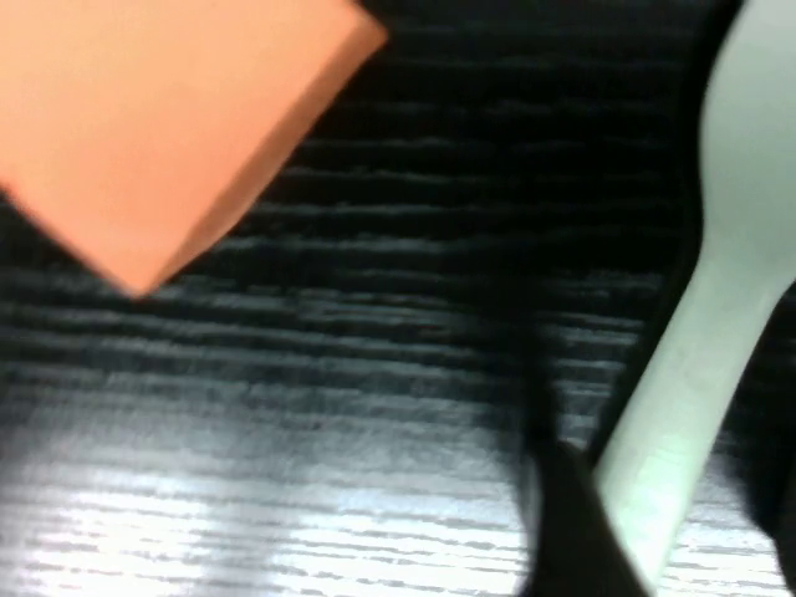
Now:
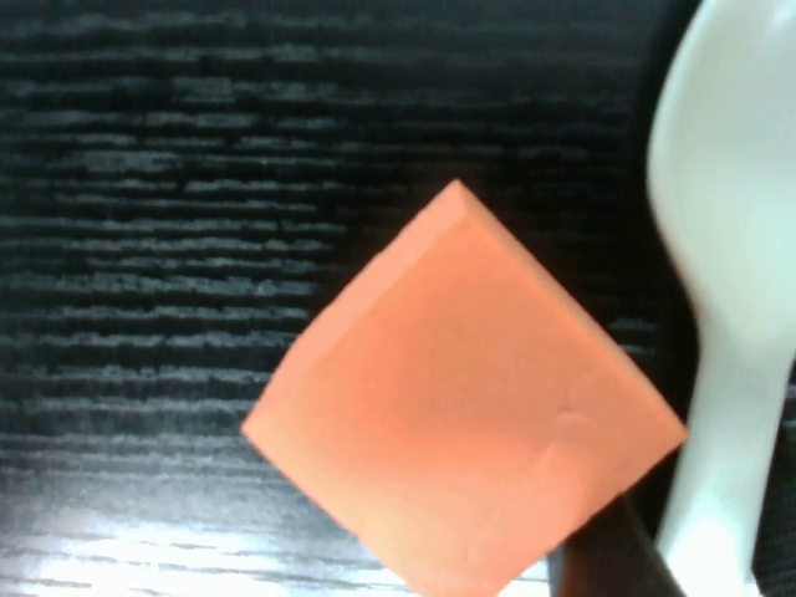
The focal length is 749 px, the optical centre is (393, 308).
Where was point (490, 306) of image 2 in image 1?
out of view
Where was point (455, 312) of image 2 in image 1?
out of view
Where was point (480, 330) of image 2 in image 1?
out of view
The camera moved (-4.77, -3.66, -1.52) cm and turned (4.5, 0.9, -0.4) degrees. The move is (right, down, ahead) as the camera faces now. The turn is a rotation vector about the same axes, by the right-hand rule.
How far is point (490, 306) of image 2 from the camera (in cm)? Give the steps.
Match in image 1: out of view, so can't triangulate
Depth by eye ≈ 9.0 cm
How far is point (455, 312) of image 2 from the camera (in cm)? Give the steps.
Match in image 1: out of view, so can't triangulate
Depth by eye ≈ 9.0 cm
